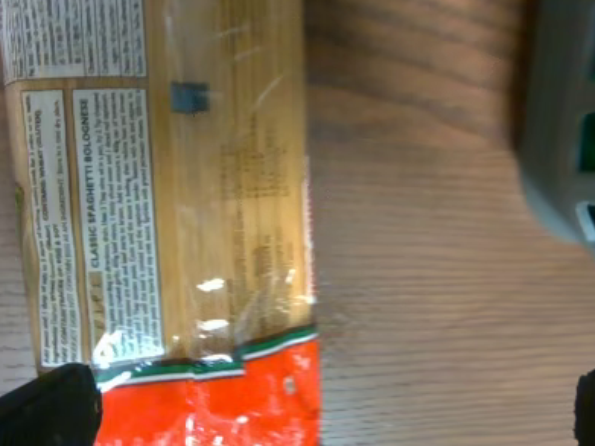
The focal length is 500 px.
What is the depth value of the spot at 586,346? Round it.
9 inches
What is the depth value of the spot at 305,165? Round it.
7 inches
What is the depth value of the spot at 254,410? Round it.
6 inches
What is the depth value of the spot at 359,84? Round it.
7 inches
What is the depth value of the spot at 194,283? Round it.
6 inches
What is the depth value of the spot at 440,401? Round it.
8 inches
